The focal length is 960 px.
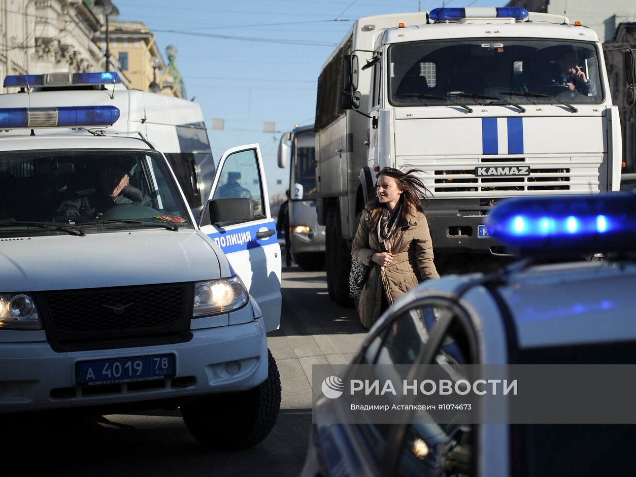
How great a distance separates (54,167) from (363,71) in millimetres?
6128

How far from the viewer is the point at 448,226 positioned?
391 inches

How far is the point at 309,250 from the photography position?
20.8 meters

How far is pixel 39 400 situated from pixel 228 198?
2275mm

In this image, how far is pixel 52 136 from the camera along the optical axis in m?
7.00

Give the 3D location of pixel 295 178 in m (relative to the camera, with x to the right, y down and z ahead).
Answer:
(-0.54, -1.45, 23.15)

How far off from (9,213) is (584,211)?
4.62 metres

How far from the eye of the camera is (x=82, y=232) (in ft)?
18.9

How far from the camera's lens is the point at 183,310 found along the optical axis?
16.7 ft

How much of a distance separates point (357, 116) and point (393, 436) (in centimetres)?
961

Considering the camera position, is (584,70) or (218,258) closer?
(218,258)

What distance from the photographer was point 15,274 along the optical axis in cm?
496

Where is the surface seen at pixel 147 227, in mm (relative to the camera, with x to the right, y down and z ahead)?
(-1077, -69, 6068)

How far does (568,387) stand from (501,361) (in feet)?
0.85

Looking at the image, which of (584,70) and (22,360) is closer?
(22,360)

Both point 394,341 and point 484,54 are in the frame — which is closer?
point 394,341

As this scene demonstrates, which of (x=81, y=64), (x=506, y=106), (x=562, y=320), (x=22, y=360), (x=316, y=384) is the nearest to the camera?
(x=562, y=320)

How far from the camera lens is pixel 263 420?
5475 millimetres

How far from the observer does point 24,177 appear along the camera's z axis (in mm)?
6223

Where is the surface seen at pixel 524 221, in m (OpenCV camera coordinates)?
(0.45, -0.04, 2.11)

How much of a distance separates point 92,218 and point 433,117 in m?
4.75

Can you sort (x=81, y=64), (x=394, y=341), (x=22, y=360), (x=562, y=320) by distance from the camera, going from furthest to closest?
(x=81, y=64), (x=22, y=360), (x=394, y=341), (x=562, y=320)

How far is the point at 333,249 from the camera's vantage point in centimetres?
1353
